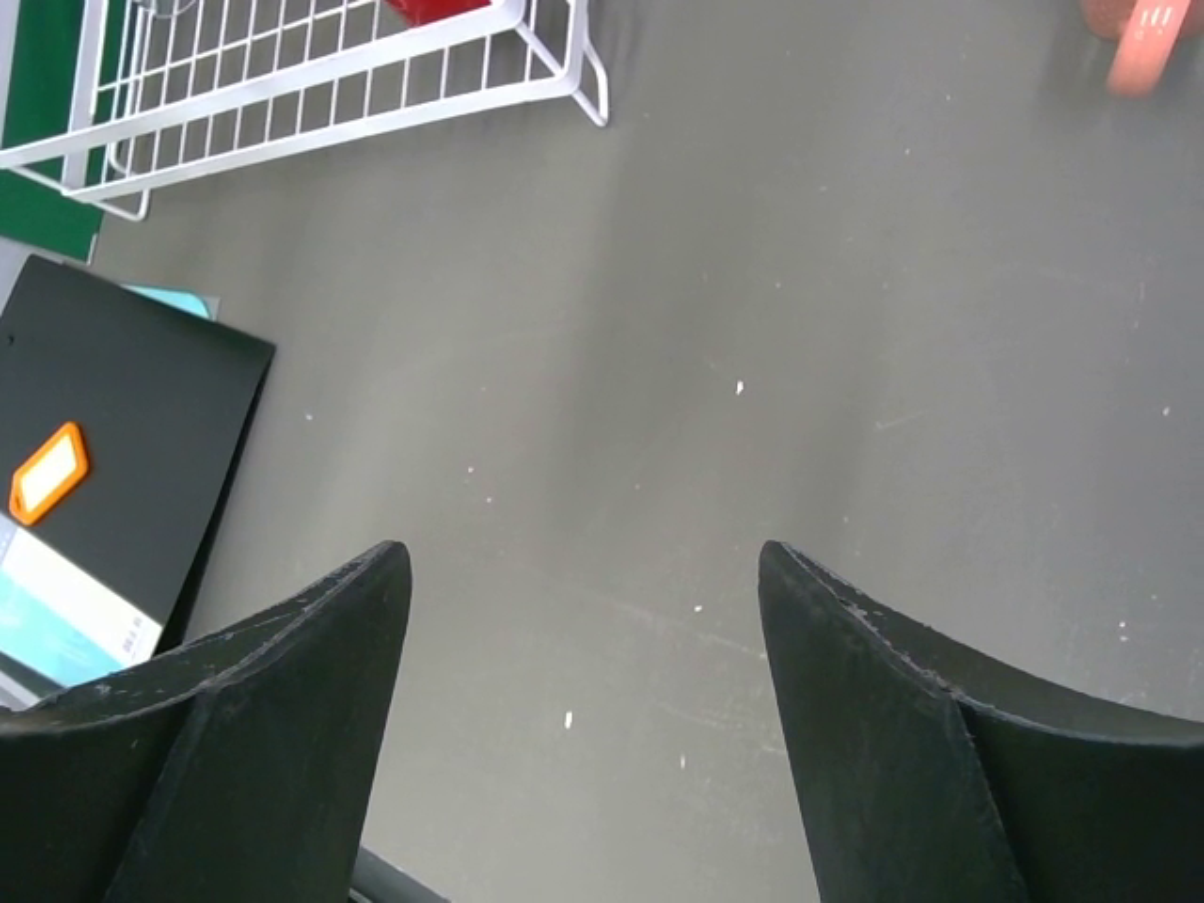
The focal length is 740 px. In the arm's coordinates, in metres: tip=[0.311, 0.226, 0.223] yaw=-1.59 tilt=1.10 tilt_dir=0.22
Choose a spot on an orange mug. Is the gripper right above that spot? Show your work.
Orange mug: pixel (1156, 36)
Spot straight below the gripper: (781, 575)
Gap right in the picture ≈ 0.139 m
Gap up in the picture ≈ 0.165 m
Picture right, in the arm's axes = (cos(yaw), sin(yaw)) = (cos(-1.59), sin(-1.59)) = (-0.019, -1.000)
Picture up, in the arm's axes = (-sin(yaw), cos(yaw)) = (1.000, -0.019)
Move = gap right × picture right + gap up × picture up = 0.139 × (-0.019, -1.000) + 0.165 × (1.000, -0.019) = (0.162, -0.142) m
New position = tip + move = (0.311, 0.226) + (0.162, -0.142) = (0.473, 0.084) m
Length of the move = √(0.162² + (-0.142)²) = 0.215 m
Lined up (within 0.02 m)? 0.215 ≥ 0.02, so no
